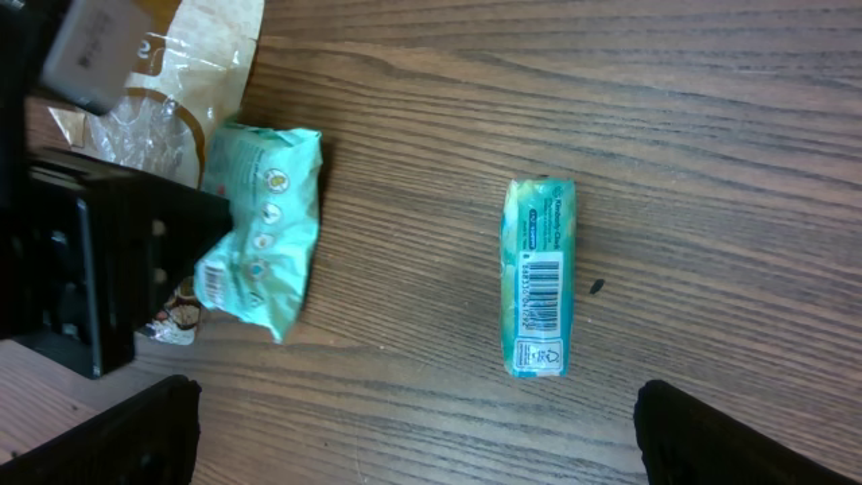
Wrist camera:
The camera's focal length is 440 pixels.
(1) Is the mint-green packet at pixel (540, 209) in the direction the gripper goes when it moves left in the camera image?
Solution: no
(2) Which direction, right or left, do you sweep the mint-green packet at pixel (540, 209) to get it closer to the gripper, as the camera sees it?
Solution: left
